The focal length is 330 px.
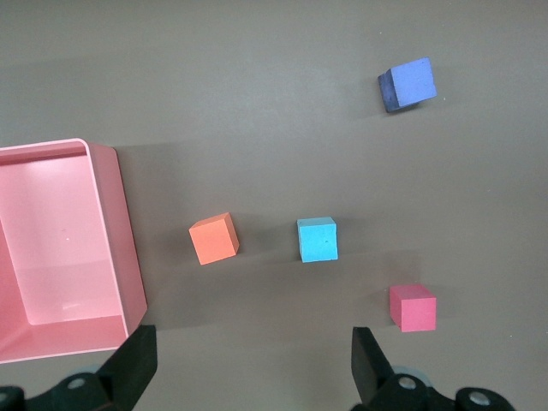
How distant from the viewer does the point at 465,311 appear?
615mm

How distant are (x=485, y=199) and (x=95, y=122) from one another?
684mm

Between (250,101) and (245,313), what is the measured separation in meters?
0.377

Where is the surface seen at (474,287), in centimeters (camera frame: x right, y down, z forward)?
(36.5, 14.4, 60.7)

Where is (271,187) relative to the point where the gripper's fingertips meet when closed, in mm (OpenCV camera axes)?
(2, -100, 409)

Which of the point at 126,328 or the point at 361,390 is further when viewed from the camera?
the point at 126,328

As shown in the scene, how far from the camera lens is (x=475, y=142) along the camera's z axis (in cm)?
56.2

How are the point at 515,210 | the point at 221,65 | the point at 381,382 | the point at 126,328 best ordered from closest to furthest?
the point at 381,382, the point at 126,328, the point at 221,65, the point at 515,210

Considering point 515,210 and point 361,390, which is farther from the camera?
point 515,210

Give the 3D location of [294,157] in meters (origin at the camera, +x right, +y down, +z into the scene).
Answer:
(0.031, -0.087, 0.565)

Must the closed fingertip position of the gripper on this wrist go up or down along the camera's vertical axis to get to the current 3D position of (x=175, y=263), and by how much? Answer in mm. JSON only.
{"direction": "down", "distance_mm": 35}

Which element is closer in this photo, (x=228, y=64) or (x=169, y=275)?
(x=228, y=64)

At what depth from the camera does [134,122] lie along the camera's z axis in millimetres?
552

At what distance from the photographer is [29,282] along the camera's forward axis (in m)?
0.595

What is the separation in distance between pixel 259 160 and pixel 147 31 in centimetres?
27.3

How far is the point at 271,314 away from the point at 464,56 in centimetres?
55.1

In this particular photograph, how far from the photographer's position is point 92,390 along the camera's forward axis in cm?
9.9

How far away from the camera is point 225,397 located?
0.641 m

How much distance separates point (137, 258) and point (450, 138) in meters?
0.584

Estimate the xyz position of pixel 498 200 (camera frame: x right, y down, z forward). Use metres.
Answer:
(0.391, -0.015, 0.579)

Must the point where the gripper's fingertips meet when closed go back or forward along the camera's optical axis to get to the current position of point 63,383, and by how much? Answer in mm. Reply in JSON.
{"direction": "back", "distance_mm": 61}

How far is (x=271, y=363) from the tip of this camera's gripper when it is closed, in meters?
0.520

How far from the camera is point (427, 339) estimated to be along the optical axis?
0.624m

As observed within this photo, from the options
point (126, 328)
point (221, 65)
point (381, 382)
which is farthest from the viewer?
point (221, 65)

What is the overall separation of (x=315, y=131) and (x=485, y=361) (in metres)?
0.547

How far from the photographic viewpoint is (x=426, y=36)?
1.747 feet

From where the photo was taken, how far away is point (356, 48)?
53.5cm
